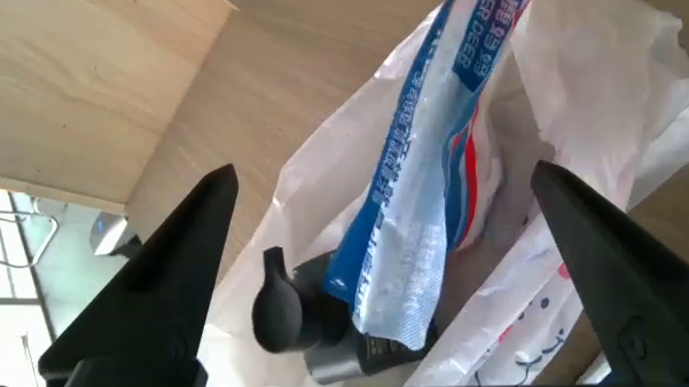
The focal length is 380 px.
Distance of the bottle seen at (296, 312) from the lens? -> 6.7 inches
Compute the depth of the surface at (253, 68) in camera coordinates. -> 17.6 inches
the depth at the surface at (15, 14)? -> 15.1 inches
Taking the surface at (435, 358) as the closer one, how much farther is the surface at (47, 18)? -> 9.1 inches
